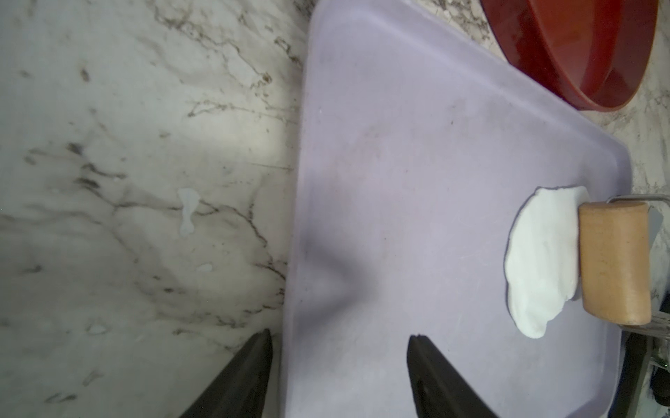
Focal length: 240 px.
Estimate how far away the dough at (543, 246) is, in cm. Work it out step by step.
Actual span ≈ 11.6 cm
Edge pixels: (531, 338), (552, 189)
Span in the image = sqrt((552 - 531)^2 + (338 - 189)^2) = 150 px
Distance = focal length * actual span / span in the image = 240 * 11.6 / 150 = 18.6 cm
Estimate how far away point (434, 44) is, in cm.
12.9
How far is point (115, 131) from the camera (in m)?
0.07
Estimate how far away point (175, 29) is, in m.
0.08
